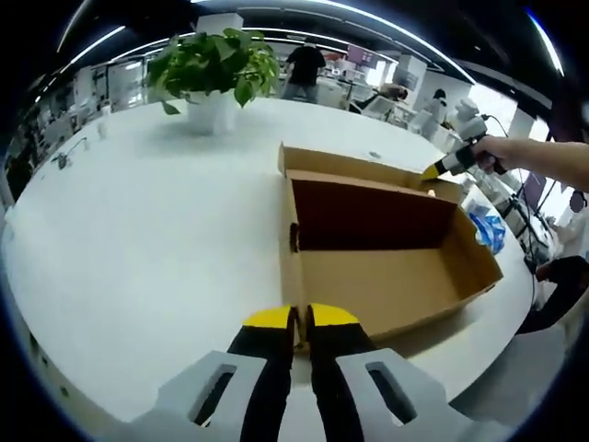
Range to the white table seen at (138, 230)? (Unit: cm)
20.9
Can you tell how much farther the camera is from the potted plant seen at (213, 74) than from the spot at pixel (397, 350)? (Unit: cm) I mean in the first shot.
13.6
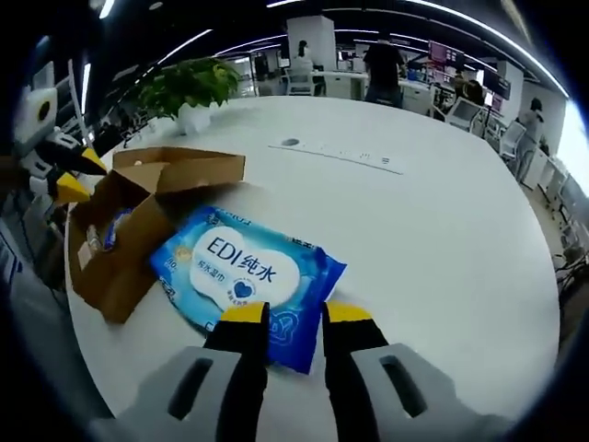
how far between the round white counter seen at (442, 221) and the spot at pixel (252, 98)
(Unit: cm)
114.8
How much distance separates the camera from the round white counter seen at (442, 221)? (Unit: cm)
22.2
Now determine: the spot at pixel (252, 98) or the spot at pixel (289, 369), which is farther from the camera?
spot at pixel (252, 98)
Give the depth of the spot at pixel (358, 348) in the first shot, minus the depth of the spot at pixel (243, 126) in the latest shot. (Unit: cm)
-49.3
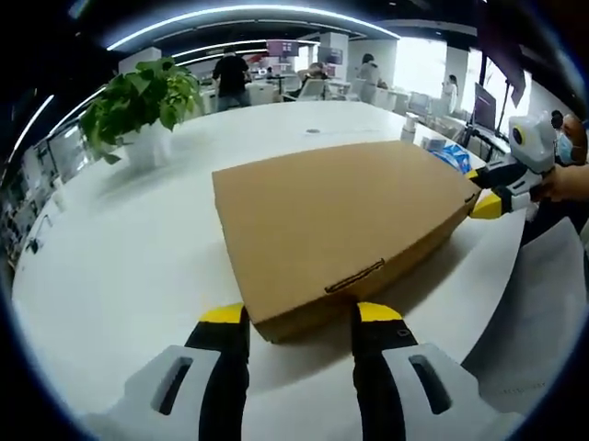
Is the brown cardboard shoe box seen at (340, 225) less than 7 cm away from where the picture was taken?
No.
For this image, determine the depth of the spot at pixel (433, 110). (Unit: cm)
319.6
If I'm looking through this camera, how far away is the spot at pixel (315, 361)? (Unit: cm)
13.4
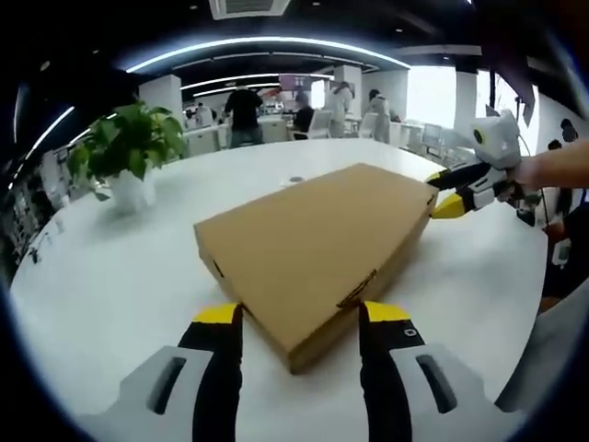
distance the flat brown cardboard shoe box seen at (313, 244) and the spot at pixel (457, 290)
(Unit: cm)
22.4
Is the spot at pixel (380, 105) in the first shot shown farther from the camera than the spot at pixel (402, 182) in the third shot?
Yes.
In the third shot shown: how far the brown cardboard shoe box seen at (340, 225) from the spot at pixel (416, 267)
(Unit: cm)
14.9
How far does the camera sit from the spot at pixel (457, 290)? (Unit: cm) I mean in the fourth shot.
19.0
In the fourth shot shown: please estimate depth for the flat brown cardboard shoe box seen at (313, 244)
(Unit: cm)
14.5
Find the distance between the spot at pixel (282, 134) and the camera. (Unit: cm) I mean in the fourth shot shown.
288.4
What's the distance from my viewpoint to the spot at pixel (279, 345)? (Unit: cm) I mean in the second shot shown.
11.8
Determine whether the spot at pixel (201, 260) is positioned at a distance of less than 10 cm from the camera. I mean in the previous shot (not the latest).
No.
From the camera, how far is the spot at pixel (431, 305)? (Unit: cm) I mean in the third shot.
16.4
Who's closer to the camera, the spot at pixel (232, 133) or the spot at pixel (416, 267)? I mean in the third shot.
spot at pixel (416, 267)
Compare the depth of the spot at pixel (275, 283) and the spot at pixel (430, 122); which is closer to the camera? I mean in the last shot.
spot at pixel (275, 283)
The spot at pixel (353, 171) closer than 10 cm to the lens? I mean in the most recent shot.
No.
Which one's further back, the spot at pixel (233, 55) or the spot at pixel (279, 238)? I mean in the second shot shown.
spot at pixel (233, 55)
